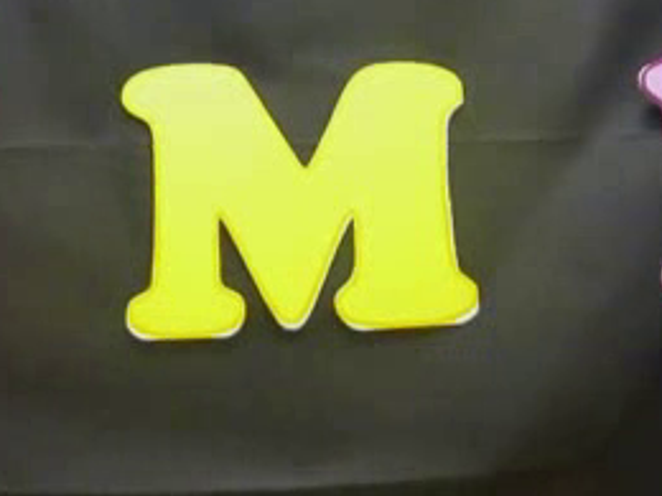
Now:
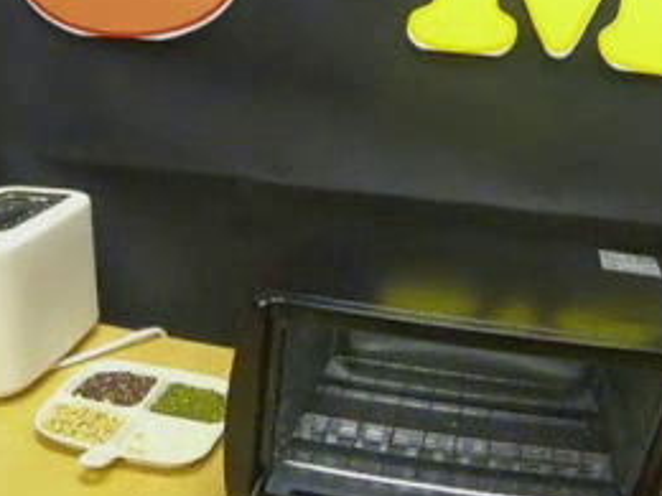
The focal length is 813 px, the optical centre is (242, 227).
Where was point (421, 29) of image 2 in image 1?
[142, 318]
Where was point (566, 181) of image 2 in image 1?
[319, 455]
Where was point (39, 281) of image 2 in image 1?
out of view
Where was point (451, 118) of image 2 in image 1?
[187, 406]
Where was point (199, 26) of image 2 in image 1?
out of view
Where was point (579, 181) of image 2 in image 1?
[333, 453]
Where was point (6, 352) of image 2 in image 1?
out of view
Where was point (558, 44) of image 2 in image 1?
[292, 314]
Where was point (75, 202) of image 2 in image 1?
out of view
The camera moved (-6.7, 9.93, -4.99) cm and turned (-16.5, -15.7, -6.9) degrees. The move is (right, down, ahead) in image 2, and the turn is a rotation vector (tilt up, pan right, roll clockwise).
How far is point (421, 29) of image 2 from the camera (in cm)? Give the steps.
In image 1: (142, 318)
Lens distortion: too large to triangulate
Depth ≈ 76.6 cm
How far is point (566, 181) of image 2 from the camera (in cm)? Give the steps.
In image 1: (319, 455)
Lens distortion: too large to triangulate
Depth ≈ 76.4 cm
